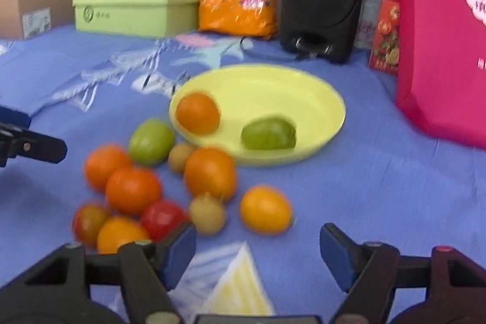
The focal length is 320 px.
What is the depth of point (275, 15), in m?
0.544
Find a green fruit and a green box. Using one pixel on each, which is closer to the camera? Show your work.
Green fruit: at (150, 144), depth ≈ 25.9 cm
Green box: at (155, 11), depth ≈ 50.9 cm
Comparison: 25.9 < 50.9
Closer to the camera: green fruit
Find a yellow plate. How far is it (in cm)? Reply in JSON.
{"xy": [251, 91], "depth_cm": 38.2}
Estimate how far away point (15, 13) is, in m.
0.537
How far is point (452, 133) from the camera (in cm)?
31.0
